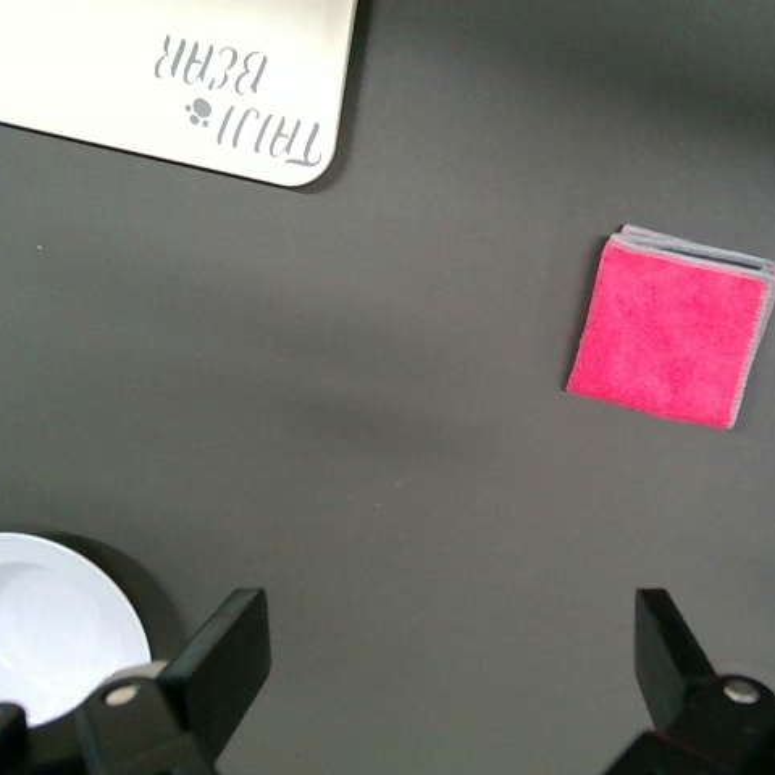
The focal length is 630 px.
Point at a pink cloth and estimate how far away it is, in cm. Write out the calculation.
Location: (678, 314)
Opposite edges: (653, 414), (697, 246)
Span in pixels = sqrt((697 - 653)**2 + (414 - 246)**2) = 174 px
Real span ~ 12.0 cm
Distance = focal length * real span / span in pixels = 630 * 12.0 / 174 = 43.4 cm
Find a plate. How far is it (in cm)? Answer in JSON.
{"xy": [50, 628], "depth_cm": 56.4}
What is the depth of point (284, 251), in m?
0.467
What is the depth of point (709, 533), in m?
0.479
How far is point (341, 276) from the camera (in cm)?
46.6
